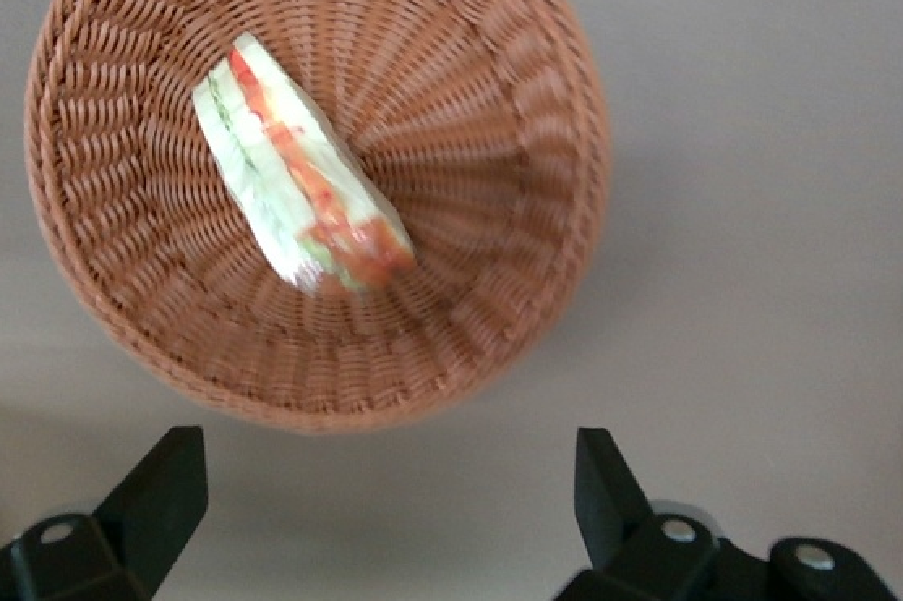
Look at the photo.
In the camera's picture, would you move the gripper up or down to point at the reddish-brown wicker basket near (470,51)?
up
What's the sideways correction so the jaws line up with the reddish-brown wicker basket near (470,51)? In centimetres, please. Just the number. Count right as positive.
2.9
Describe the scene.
A round, reddish-brown wicker basket sits on a plain grey surface, with a wrapped sandwich showing red and green filling inside it. Two black gripper fingers reach in from the bottom corners of the view, spread apart with nothing between them.
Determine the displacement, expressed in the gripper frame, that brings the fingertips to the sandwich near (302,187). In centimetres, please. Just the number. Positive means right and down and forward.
(-4.5, -5.5, 10.8)
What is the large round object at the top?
A woven wicker basket
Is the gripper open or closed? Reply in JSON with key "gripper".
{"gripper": "open"}
